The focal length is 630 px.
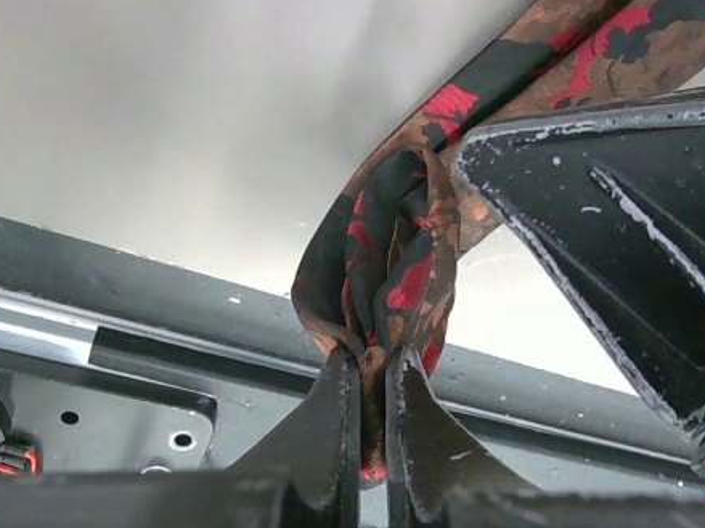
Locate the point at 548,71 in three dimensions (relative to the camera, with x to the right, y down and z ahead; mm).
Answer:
(57, -56, 182)

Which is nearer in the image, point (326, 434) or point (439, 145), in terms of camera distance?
point (326, 434)

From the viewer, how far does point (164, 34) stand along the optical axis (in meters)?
0.176

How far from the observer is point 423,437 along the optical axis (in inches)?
3.52

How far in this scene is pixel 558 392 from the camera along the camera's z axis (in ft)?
0.884

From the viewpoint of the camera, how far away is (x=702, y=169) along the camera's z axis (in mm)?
109

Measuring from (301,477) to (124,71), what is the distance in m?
0.143

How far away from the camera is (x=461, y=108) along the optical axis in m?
0.187

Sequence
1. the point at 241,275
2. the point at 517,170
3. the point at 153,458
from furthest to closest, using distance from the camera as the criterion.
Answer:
the point at 153,458 > the point at 241,275 > the point at 517,170

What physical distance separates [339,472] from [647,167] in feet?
0.272

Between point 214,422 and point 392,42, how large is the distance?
0.497 feet

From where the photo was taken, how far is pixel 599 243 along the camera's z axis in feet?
0.419

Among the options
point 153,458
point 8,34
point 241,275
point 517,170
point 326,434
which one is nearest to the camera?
point 326,434

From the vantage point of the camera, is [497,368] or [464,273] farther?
[497,368]

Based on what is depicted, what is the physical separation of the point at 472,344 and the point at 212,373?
0.100 metres

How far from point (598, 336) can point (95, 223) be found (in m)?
0.152

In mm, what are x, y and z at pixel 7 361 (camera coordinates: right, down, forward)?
(-118, 34, 216)

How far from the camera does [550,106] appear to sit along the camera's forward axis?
0.596 feet

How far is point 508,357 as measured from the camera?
0.817 ft

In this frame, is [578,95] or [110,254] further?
[110,254]

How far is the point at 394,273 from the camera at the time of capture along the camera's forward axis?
0.486ft

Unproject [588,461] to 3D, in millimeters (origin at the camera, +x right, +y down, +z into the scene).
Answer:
(109, 91, 282)

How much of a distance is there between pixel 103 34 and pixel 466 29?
0.336ft
